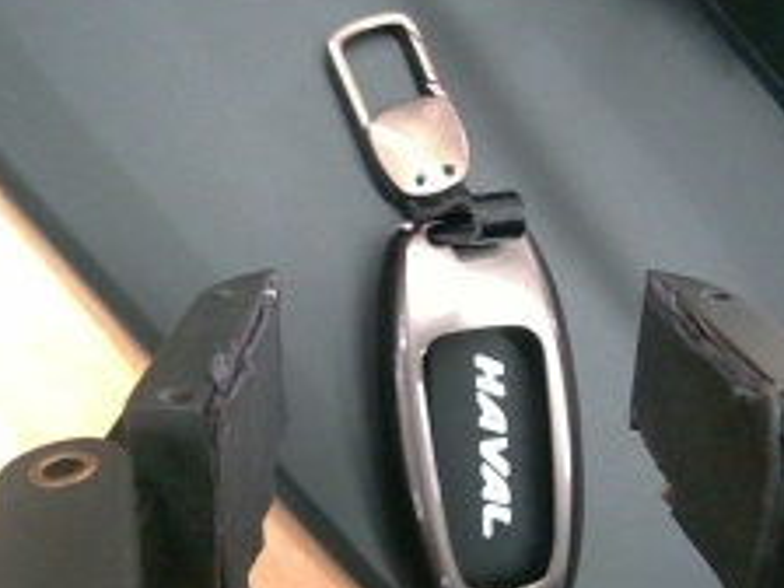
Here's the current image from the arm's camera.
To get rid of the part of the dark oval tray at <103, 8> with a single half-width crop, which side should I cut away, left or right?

left

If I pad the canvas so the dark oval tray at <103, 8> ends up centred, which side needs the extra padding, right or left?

left

